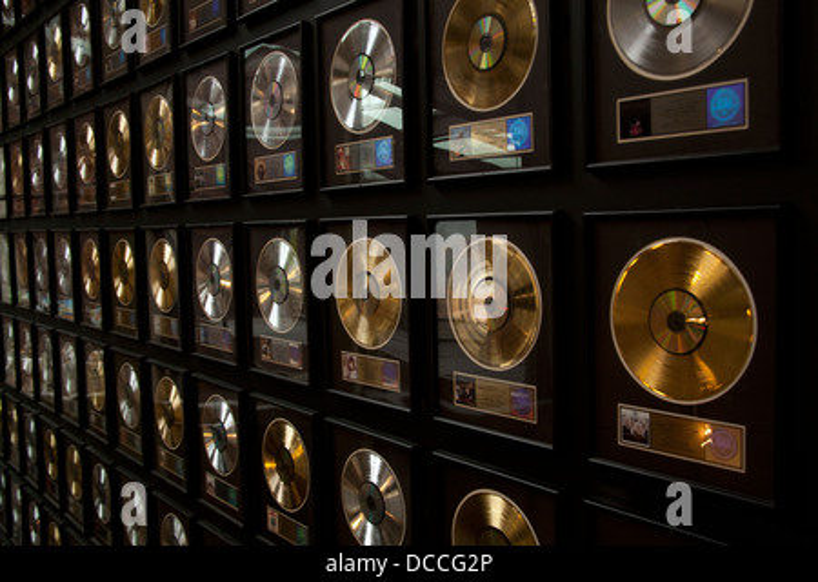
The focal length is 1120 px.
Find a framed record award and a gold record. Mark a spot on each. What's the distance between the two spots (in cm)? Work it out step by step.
Framed record award: at (686, 344), depth: about 211.7 cm
Gold record: at (684, 321), depth: about 211.7 cm
Offset in the image plane: about 4.5 cm
Depth offset = 211.7 - 211.7 = 0.0 cm
Straight-line distance = sqrt(offset in the image plane^2 + depth offset^2) = sqrt(4.5^2 + 0.0^2) = 4.5 cm
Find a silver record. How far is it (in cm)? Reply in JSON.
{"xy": [362, 75], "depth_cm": 275.4}
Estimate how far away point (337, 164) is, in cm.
287.2
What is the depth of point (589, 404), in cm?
228.0
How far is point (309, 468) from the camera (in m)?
3.082
